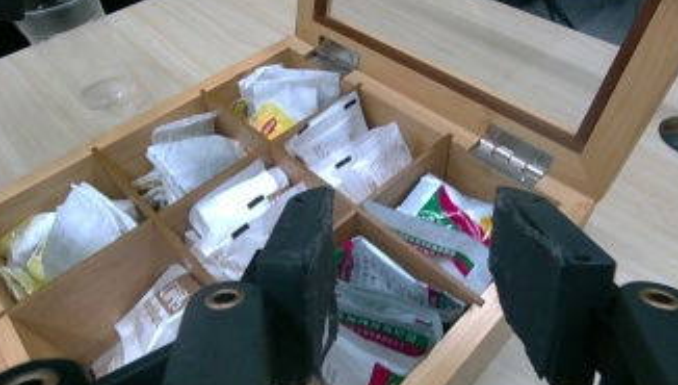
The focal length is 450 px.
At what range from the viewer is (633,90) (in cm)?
18.0

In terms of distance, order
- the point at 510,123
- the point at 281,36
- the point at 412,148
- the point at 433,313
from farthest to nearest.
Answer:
1. the point at 281,36
2. the point at 412,148
3. the point at 510,123
4. the point at 433,313

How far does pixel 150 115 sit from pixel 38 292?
4.55 inches

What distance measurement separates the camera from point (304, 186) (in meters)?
0.241

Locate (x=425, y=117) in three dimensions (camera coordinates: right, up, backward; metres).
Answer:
(0.049, 0.042, -0.253)

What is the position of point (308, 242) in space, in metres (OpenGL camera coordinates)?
(-0.004, -0.007, -0.064)

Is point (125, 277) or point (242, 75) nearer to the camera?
point (125, 277)

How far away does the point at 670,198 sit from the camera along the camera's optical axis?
0.953 ft

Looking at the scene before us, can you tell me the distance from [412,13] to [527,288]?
22.0 centimetres

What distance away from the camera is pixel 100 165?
0.867 feet

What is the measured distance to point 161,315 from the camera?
0.688ft

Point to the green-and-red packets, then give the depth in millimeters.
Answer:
(392, 286), 189 millimeters

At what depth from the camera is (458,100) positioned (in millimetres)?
245

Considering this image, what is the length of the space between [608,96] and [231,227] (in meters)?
0.187

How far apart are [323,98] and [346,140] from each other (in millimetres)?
35

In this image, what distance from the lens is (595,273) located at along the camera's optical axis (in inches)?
2.56

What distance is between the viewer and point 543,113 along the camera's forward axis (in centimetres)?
22.0

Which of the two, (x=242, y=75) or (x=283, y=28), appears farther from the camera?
(x=283, y=28)

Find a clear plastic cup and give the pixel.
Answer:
(63, 5)
